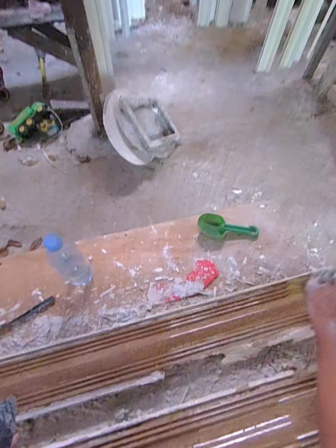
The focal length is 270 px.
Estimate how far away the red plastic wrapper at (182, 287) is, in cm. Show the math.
Edge pixels: (148, 301), (217, 267)
Actual span: about 20.8 cm
Span in pixels = sqrt((217 - 148)^2 + (301 - 267)^2) = 77 px
Depth = focal length * actual span / span in pixels = 270 * 20.8 / 77 = 72.9 cm
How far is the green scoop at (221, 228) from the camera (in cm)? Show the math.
Edge pixels: (197, 219), (256, 237)
Actual span: about 18.1 cm
Span in pixels = sqrt((256 - 197)^2 + (237 - 219)^2) = 62 px
Depth = focal length * actual span / span in pixels = 270 * 18.1 / 62 = 78.8 cm
